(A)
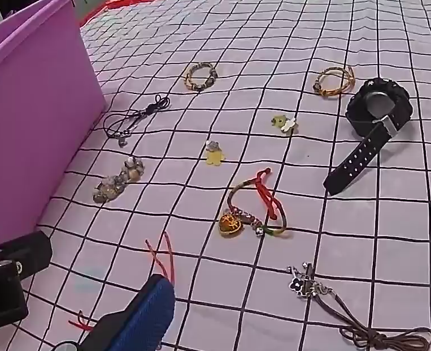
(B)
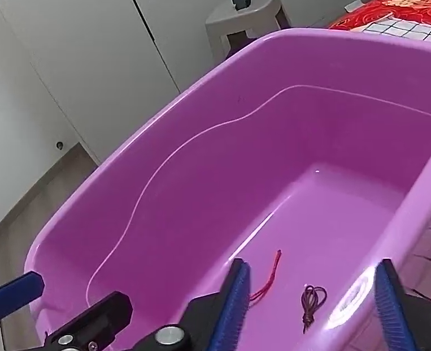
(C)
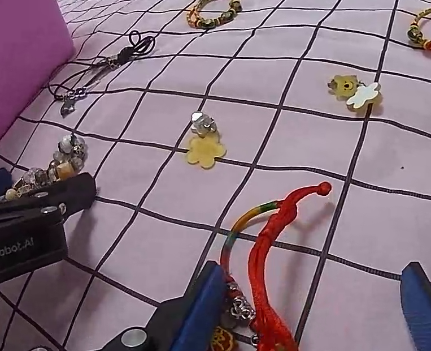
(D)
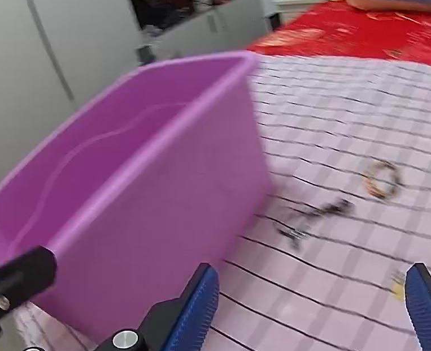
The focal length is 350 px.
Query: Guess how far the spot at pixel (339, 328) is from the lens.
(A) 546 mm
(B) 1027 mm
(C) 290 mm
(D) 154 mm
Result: (C)
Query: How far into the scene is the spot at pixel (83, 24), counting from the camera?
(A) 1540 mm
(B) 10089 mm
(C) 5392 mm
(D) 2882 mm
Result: (A)
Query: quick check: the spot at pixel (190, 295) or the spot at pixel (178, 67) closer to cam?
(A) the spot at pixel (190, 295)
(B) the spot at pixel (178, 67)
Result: (A)
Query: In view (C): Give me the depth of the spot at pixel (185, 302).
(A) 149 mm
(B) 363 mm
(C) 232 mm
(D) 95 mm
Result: (D)
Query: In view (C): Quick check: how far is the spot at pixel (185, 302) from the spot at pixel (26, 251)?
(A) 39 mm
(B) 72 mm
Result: (B)
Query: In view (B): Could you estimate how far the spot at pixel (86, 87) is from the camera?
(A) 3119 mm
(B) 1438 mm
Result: (B)
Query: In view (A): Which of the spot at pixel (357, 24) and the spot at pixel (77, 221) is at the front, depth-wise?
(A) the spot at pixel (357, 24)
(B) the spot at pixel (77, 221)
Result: (B)
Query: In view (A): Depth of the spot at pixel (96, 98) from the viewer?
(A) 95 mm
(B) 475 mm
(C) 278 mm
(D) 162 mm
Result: (B)
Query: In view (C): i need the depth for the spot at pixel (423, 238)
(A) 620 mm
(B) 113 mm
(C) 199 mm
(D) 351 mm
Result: (B)
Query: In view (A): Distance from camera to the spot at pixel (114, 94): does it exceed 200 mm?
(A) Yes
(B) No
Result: (A)
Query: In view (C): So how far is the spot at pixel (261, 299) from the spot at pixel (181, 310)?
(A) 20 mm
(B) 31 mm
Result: (B)
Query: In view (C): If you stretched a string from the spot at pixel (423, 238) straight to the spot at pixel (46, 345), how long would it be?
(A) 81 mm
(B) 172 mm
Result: (B)
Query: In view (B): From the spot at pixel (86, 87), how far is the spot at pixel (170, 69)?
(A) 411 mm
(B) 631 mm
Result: (A)
